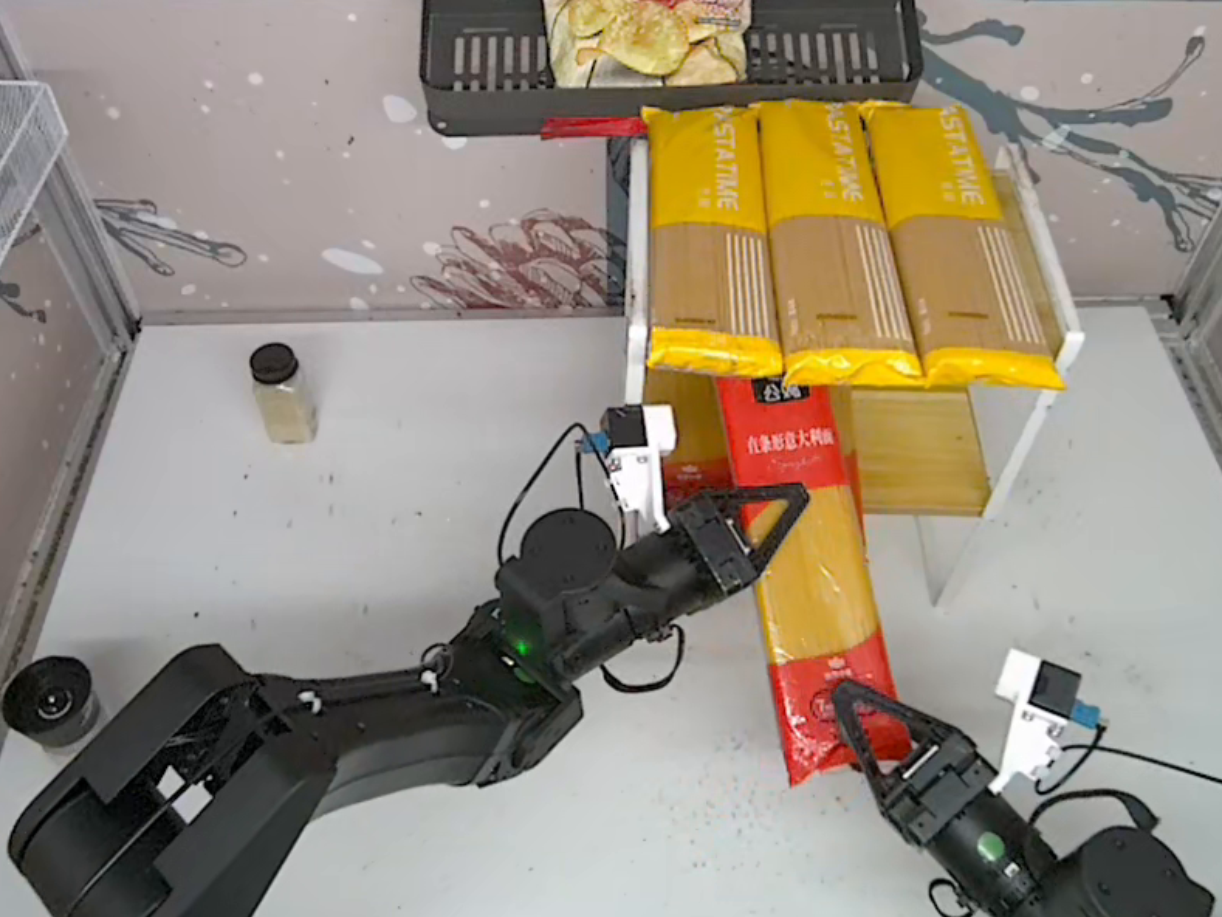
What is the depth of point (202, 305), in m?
1.269
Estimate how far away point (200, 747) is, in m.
0.518
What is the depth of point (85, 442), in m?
1.198
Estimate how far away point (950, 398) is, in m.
0.950
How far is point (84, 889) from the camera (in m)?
0.460
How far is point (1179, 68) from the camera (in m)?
1.062
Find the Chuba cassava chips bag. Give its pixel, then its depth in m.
(632, 5), 0.891 m
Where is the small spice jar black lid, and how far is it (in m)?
(288, 409), 1.089 m
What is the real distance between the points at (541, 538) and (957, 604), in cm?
49.2
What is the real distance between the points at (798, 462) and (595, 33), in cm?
38.0
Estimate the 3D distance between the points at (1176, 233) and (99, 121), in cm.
111.3
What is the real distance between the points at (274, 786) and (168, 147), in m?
0.833
